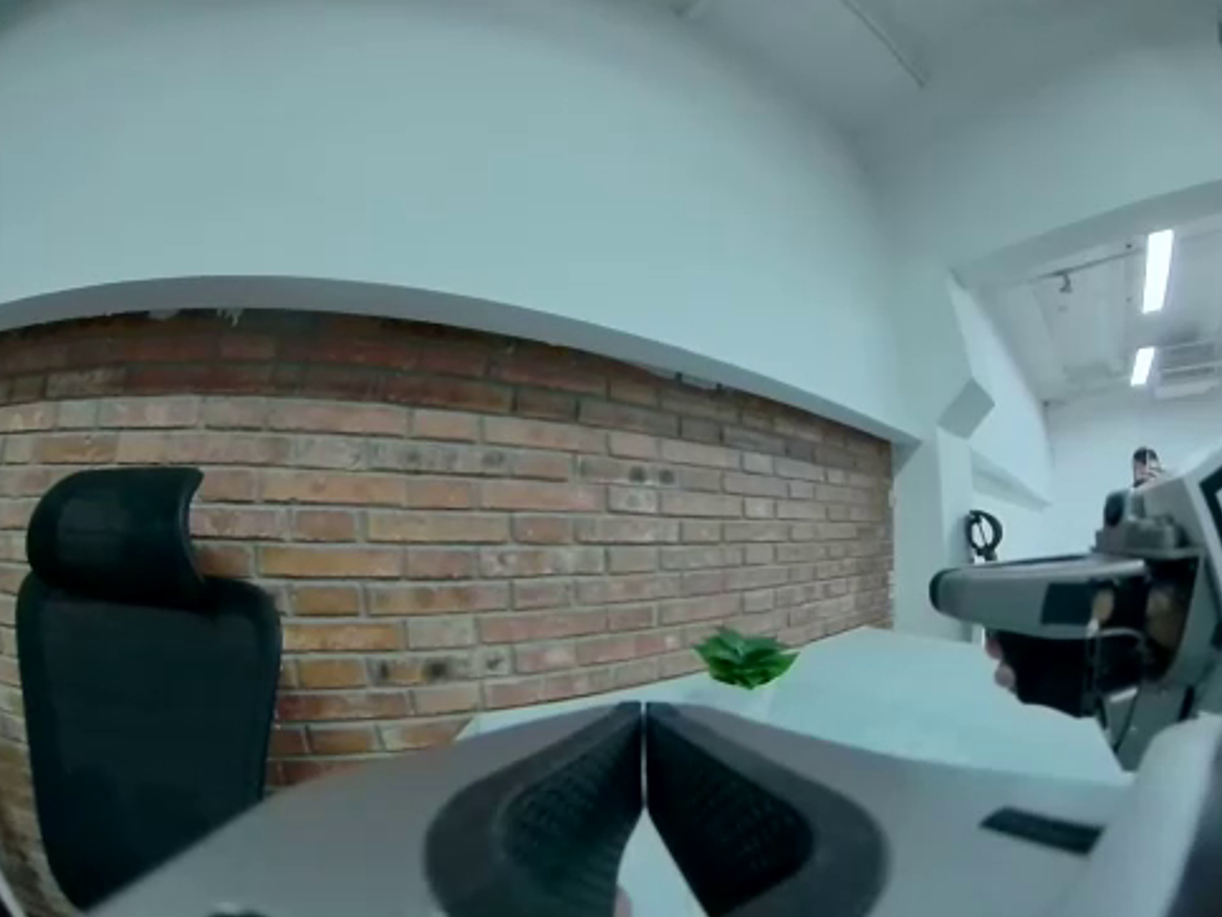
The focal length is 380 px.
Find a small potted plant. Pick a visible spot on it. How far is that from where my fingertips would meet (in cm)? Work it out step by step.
Where the fingertips would meet: pixel (677, 691), depth ~ 11.0 cm
Small potted plant: pixel (741, 663), depth ~ 54.2 cm
Ahead = object depth - fingertip depth = 54.2 - 11.0 = 43.2 cm
Right of the fingertips ~ 12.7 cm
Down from the fingertips ~ 16.7 cm
Straight-line distance = sqrt(ahead**2 + right**2 + down**2) = sqrt(43.2**2 + 12.7**2 + 16.7**2) = 48.0 cm
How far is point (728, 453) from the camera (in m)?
0.907
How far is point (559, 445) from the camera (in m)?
0.694
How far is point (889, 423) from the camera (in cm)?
110.2
